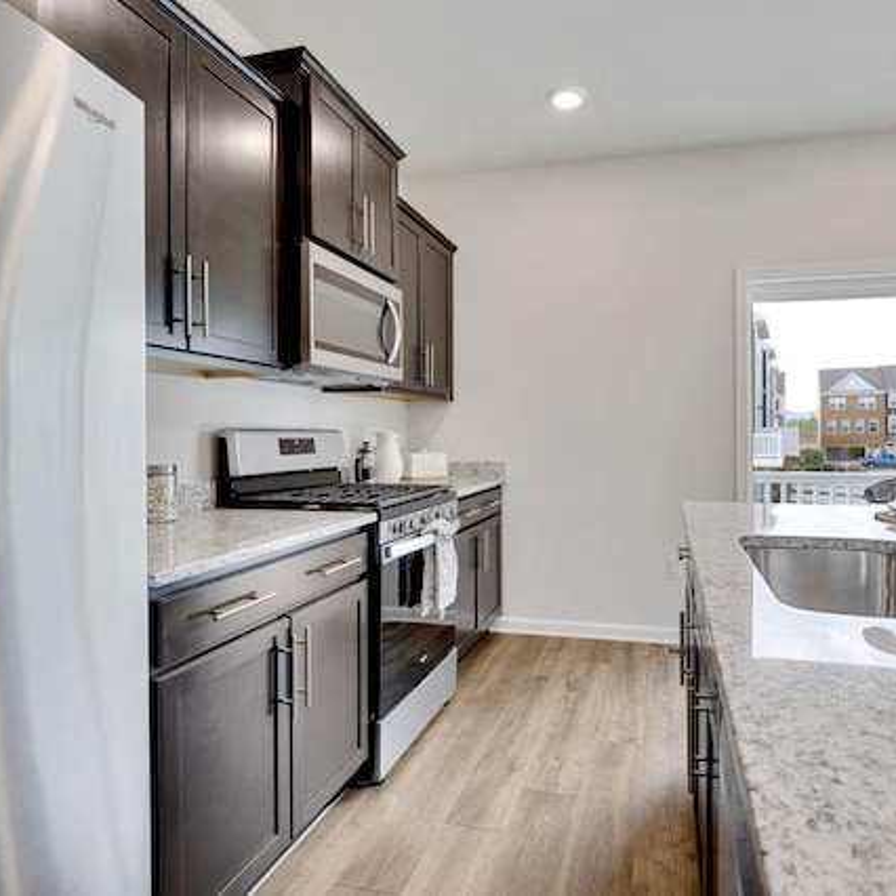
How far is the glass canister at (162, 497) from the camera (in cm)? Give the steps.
Endpoints: (162, 464), (163, 523)
True size ≈ 17.3 cm
Apparent size = sqrt((163 - 162)^2 + (523 - 464)^2) = 59 px
Focal length ≈ 630 px
Distance = focal length * true size / apparent size = 630 * 17.3 / 59 = 184.7 cm
